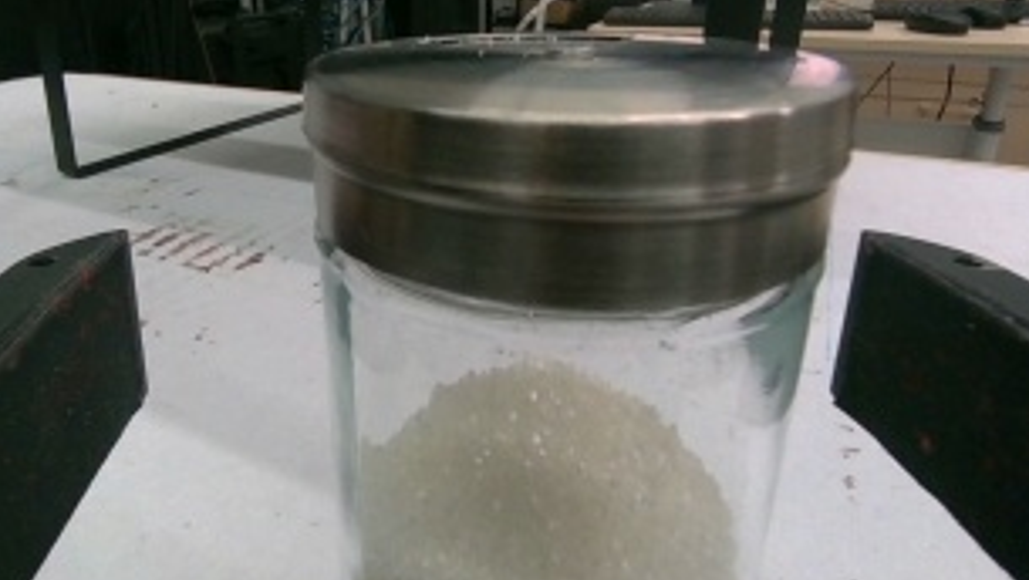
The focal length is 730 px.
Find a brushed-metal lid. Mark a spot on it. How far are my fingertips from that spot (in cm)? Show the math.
Where the fingertips would meet: pixel (475, 271), depth ≈ 11.2 cm
Brushed-metal lid: pixel (565, 173), depth ≈ 4.9 cm
Forward = object depth - fingertip depth = 4.9 - 11.2 = -6.3 cm
Right of the fingertips ≈ 0.1 cm
Down from the fingertips ≈ -1.1 cm
Total distance = √(forward² + right² + down²) = √((-6.3)² + 0.1² + (-1.1)²) = 6.4 cm
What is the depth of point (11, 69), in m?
1.928
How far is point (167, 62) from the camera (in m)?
1.504
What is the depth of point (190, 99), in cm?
56.8
